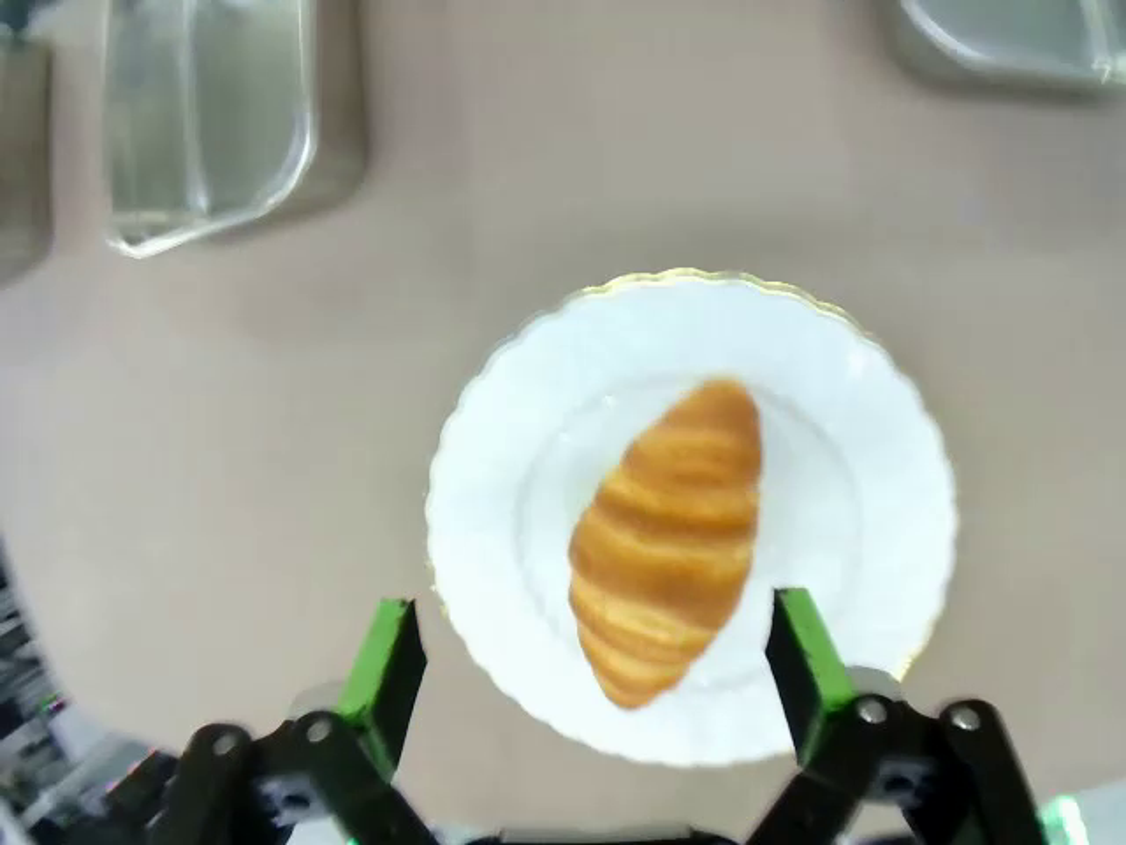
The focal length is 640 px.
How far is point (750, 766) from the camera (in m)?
0.286
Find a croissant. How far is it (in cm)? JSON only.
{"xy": [667, 537], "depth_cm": 21.7}
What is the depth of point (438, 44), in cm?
23.1
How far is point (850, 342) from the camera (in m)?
0.211
